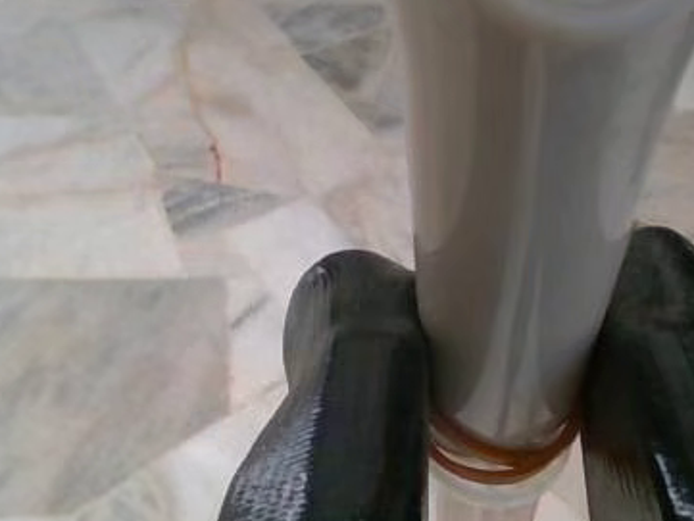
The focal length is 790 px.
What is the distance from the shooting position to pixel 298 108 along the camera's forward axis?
50.01 inches

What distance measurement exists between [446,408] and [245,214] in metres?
1.052

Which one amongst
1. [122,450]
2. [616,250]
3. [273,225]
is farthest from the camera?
[273,225]

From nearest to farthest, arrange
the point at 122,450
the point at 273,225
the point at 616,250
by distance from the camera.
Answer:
the point at 616,250
the point at 122,450
the point at 273,225

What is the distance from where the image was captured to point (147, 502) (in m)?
0.868

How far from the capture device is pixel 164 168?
118.4cm

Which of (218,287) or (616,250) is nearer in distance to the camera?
(616,250)

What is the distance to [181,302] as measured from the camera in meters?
1.031

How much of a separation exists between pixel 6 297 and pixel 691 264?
1.059 meters

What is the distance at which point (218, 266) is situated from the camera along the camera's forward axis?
3.499 feet

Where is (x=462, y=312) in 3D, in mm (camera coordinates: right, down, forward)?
(11, 5, 76)

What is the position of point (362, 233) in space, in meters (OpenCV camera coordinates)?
(0.025, -0.037, 1.102)

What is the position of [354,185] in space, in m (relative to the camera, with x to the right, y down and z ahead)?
(0.015, -0.111, 1.162)

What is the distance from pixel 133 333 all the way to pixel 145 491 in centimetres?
20.8

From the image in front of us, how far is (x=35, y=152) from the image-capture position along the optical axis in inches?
47.35

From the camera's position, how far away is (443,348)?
3.22 inches

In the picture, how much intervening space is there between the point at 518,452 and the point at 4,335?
1.011 meters

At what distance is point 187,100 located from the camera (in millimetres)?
1277

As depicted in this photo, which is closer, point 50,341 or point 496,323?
point 496,323

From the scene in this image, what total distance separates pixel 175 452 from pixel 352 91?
26.07 inches

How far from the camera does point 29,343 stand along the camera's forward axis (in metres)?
0.997

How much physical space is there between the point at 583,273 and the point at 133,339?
97.3 cm
